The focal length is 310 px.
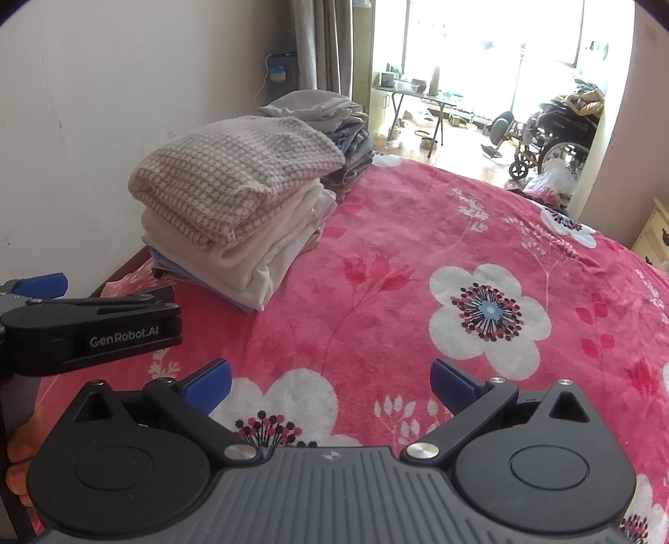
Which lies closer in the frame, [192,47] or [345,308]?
[345,308]

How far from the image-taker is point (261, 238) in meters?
0.442

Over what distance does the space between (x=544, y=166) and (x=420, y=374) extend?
6.505 feet

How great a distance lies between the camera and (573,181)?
57.43 inches

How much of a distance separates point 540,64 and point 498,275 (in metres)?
3.084

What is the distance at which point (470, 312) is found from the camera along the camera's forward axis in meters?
0.483

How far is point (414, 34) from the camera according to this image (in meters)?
1.979

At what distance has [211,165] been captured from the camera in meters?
0.389

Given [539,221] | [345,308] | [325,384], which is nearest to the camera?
[325,384]

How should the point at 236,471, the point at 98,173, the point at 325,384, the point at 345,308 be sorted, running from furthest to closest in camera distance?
the point at 98,173
the point at 345,308
the point at 325,384
the point at 236,471

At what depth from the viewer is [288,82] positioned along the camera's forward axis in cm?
140.3

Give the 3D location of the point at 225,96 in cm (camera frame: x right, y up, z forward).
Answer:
(-54.6, 97.2, 129.1)

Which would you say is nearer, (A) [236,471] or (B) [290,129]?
(A) [236,471]

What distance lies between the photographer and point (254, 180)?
395 millimetres

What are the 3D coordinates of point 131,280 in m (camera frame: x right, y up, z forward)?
(-0.404, 0.018, 0.528)

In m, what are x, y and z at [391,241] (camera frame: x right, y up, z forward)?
(0.113, 0.095, 0.606)

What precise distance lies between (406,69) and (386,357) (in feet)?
8.654

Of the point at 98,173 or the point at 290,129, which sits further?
the point at 98,173

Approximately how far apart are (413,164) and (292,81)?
41.06 inches

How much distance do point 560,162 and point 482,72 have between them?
1597 millimetres

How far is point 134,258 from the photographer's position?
4.071 ft

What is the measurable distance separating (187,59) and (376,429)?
1.517m

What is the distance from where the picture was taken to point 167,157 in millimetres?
393
